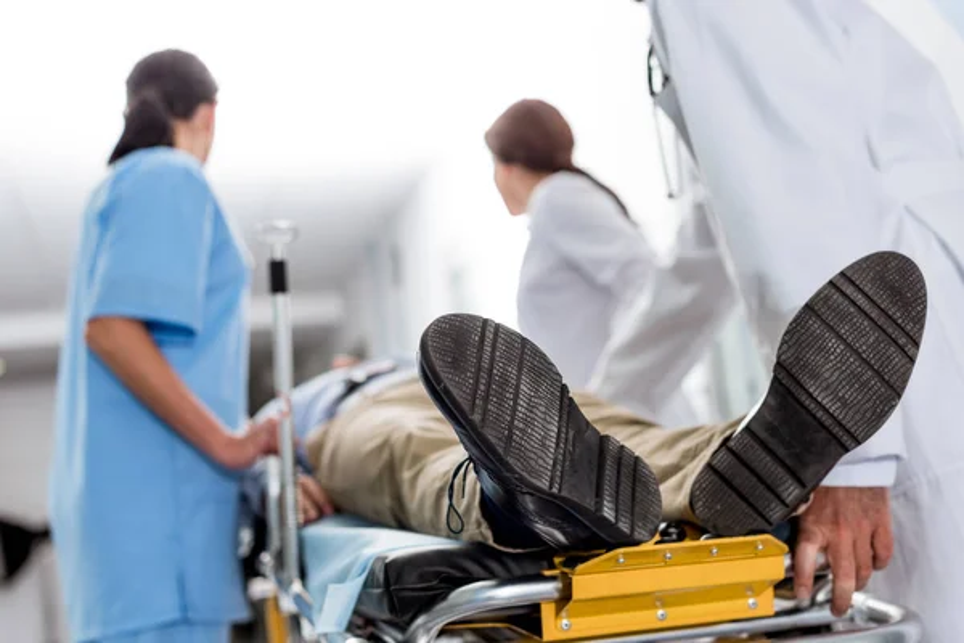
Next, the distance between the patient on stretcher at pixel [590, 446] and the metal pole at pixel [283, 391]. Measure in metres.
1.00 meters
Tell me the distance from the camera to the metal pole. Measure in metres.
3.03 meters
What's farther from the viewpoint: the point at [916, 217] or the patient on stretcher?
the point at [916, 217]
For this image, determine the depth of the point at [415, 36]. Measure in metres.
3.27 meters
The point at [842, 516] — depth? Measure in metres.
2.44 meters
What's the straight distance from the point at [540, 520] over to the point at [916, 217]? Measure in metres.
0.87 meters
